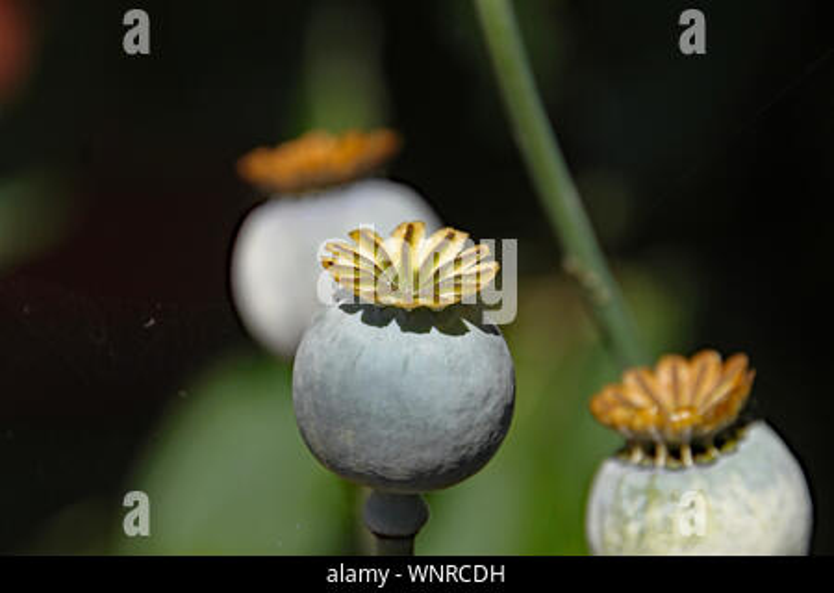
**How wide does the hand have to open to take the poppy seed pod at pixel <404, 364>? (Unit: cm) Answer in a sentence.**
I'd estimate 3.5 centimetres.

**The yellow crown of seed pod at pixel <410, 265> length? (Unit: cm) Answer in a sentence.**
It comes to about 2.8 centimetres.

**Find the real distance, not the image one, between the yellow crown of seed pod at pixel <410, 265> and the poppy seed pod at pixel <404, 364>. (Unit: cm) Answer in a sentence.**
The distance is about 1.6 centimetres.

